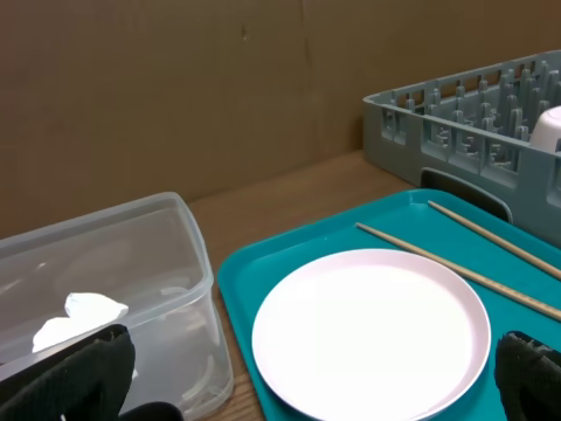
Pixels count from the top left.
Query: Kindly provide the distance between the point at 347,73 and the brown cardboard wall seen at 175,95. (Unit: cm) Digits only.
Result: 27.9
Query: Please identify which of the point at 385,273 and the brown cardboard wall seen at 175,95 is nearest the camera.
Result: point at 385,273
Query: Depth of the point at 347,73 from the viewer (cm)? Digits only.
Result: 62.9
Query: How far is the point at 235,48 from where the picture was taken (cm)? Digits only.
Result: 55.6
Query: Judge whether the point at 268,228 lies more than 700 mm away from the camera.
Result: no
